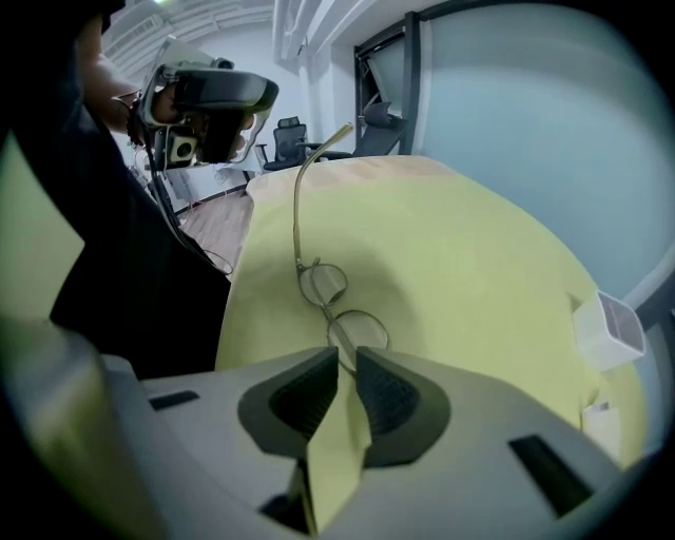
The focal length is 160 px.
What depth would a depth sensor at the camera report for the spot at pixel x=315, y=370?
7.4 cm
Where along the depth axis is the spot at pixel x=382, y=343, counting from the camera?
13.9 cm
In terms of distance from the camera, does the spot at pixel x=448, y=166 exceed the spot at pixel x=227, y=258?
no
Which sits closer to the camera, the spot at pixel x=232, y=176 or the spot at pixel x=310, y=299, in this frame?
the spot at pixel x=310, y=299
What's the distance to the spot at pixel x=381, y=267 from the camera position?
20.0 cm
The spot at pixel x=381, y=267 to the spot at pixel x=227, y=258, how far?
150.7 cm
